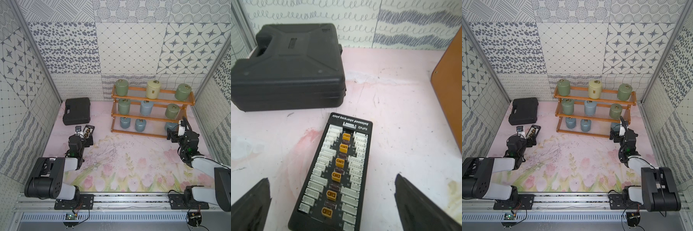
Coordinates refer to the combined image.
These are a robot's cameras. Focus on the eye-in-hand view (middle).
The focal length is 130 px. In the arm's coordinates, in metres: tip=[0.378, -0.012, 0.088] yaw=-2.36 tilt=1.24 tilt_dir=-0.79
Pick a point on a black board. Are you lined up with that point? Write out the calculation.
Black board: pixel (337, 173)
Spot straight below the gripper: (334, 202)
Offset right in the picture ≈ 0.005 m
Offset up in the picture ≈ 0.026 m
Picture right, in the arm's axes = (cos(yaw), sin(yaw)) = (cos(-2.36), sin(-2.36)) = (-0.710, -0.704)
Picture up, in the arm's axes = (-sin(yaw), cos(yaw)) = (0.704, -0.710)
Move = offset right * picture right + offset up * picture up = 0.005 * (-0.710, -0.704) + 0.026 * (0.704, -0.710) = (0.015, -0.022) m
Goal = tip + move = (0.378, -0.012) + (0.015, -0.022) = (0.393, -0.034) m
Distance to move = sqrt(0.015^2 + (-0.022)^2) = 0.027 m
Lined up (within 0.02 m)? 0.027 >= 0.02, so no
